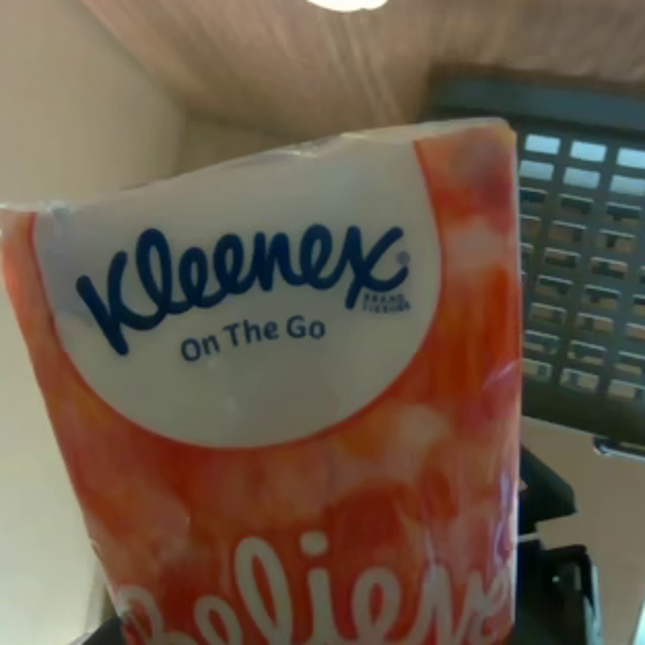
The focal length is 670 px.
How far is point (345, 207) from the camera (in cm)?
6.2
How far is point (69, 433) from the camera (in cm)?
6.8
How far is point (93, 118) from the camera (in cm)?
70.8
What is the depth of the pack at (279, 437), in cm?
7.1
